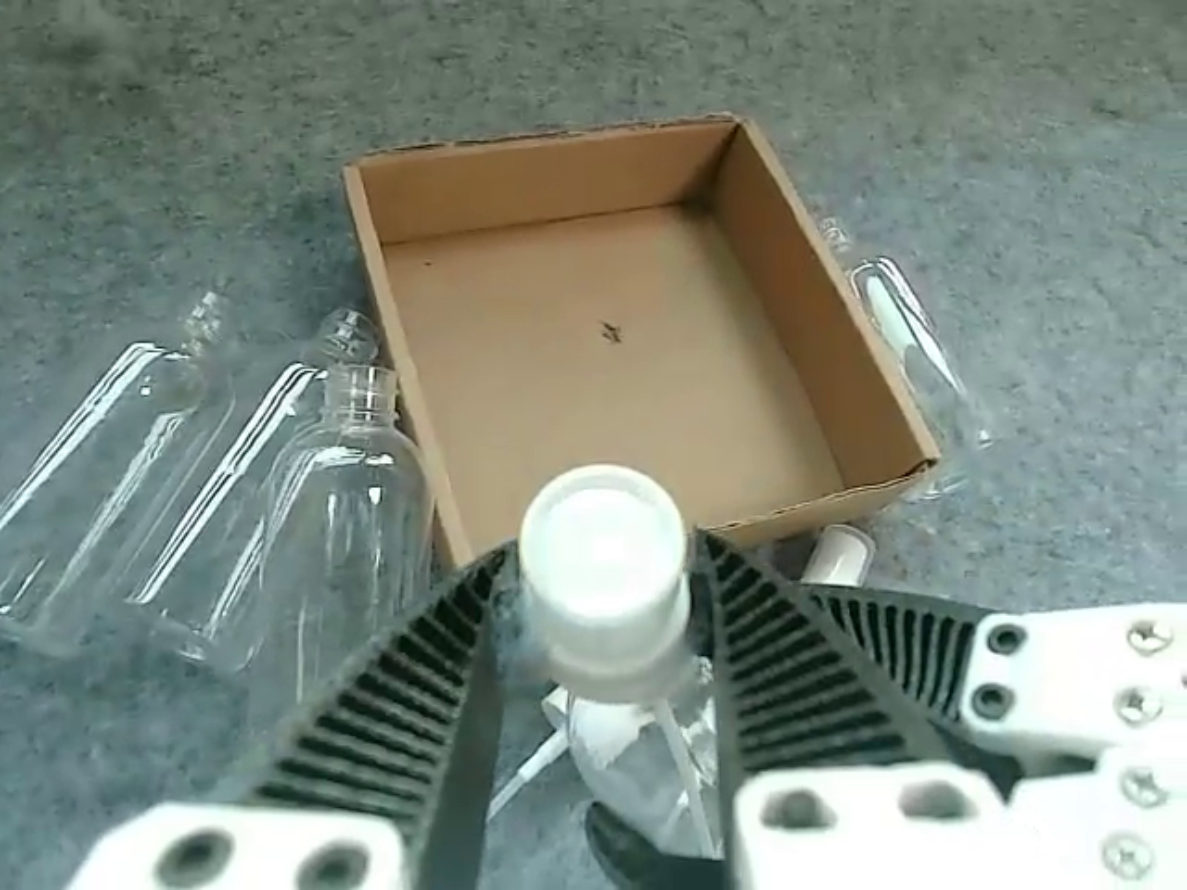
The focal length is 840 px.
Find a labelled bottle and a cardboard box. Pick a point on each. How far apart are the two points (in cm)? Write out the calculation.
Labelled bottle: pixel (344, 564), depth ≈ 23.9 cm
Cardboard box: pixel (620, 295), depth ≈ 29.4 cm
Difference in the image plane ≈ 11.8 cm
Depth difference = 29.4 − 23.9 = 5.5 cm
Distance = √(difference in the image plane² + depth difference²) = √(11.8² + 5.5²) = 13.0 cm
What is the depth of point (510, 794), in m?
0.221
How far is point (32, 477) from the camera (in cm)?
23.6
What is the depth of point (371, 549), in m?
0.242
